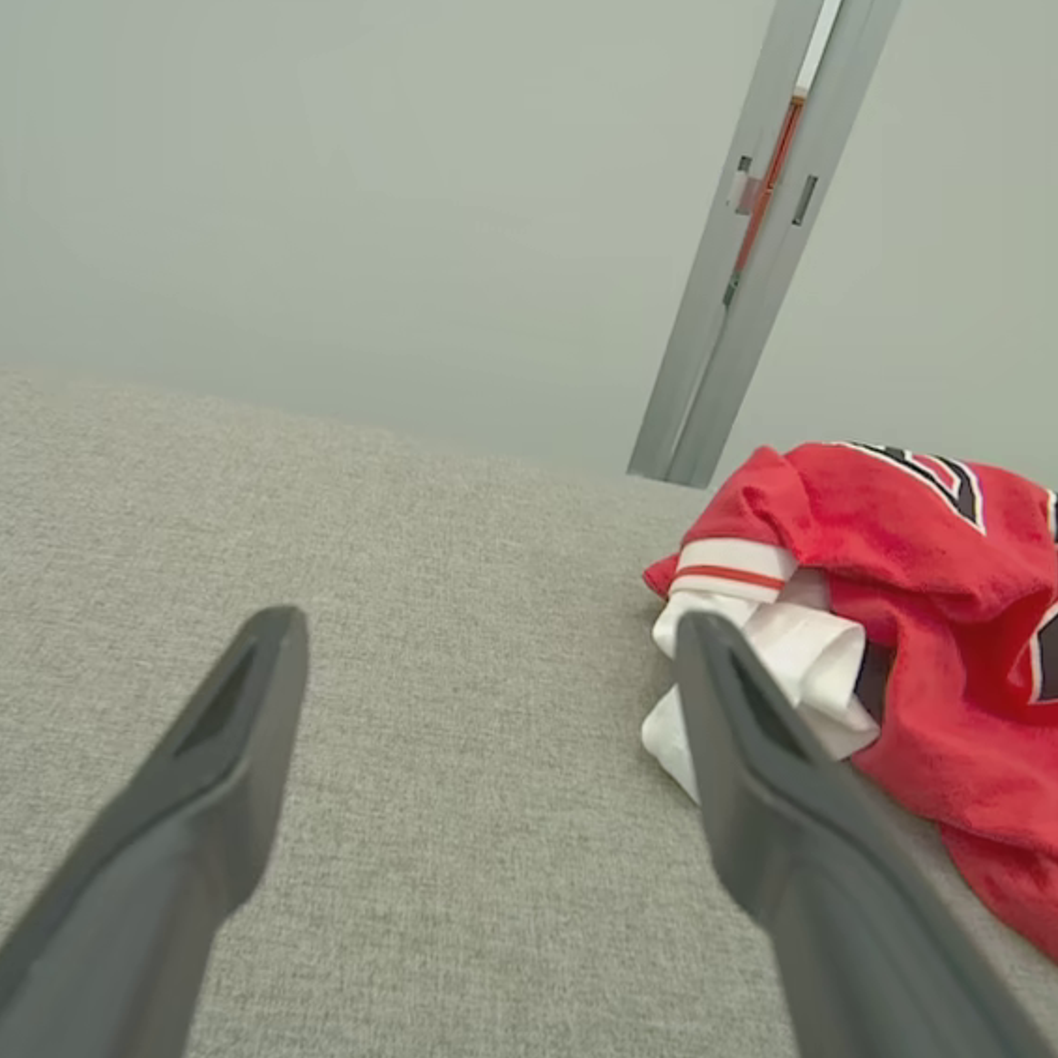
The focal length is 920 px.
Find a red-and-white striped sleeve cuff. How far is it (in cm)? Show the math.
Pixel: (725, 566)
Edge pixels: (679, 562), (790, 575)
Apparent size = sqrt((790 - 679)^2 + (575 - 562)^2) = 112 px
True size: about 3.4 cm
Distance = focal length * true size / apparent size = 920 * 3.4 / 112 = 27.9 cm
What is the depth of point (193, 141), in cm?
66.3
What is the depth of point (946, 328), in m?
0.72
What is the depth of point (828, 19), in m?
0.62
